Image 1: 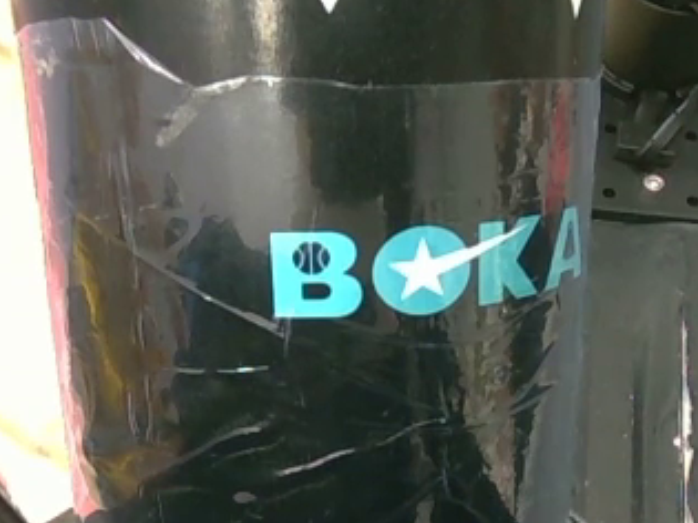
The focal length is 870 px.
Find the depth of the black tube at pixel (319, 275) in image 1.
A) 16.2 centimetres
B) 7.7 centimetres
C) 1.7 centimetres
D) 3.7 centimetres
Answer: B
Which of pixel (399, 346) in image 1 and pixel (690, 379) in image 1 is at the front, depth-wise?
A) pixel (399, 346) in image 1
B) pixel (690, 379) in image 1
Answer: A
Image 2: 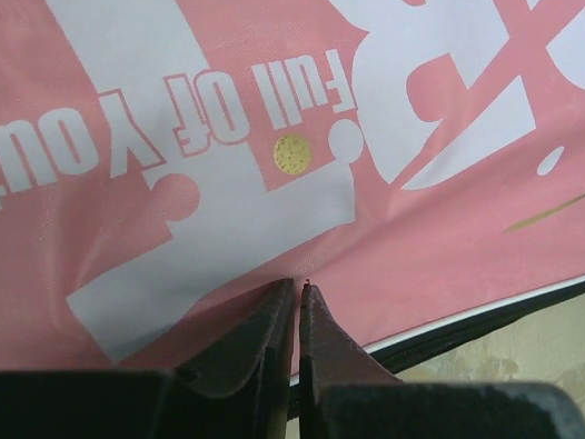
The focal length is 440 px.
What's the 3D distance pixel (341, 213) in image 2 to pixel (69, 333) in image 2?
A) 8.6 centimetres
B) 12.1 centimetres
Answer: A
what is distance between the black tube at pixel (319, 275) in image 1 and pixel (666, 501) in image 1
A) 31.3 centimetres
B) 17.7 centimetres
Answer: A
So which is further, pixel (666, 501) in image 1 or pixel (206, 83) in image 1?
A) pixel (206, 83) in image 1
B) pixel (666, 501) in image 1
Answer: B
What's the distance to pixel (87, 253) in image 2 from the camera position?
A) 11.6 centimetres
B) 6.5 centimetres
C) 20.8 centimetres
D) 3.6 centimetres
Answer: A
